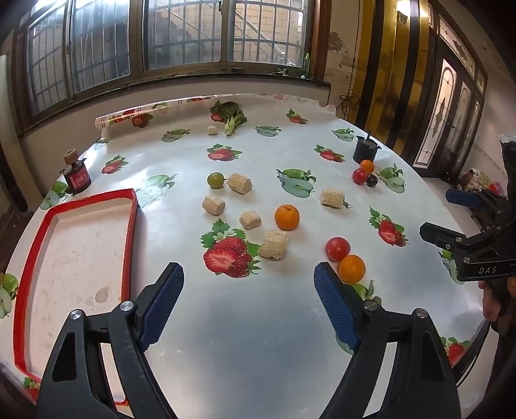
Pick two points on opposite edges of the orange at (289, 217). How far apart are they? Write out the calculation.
True size ~ 3.4 cm
Endpoints: (274, 217), (299, 217)
Size in the image = 299 - 274 = 25 px
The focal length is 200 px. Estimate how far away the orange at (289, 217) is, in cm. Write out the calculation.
Depth = focal length * true size / size in the image = 200 * 3.4 / 25 = 27.2 cm
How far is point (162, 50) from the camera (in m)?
0.989
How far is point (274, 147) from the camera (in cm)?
45.5
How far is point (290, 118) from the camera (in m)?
0.634
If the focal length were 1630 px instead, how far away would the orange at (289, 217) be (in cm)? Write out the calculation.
Depth = focal length * true size / size in the image = 1630 * 3.4 / 25 = 221.7 cm
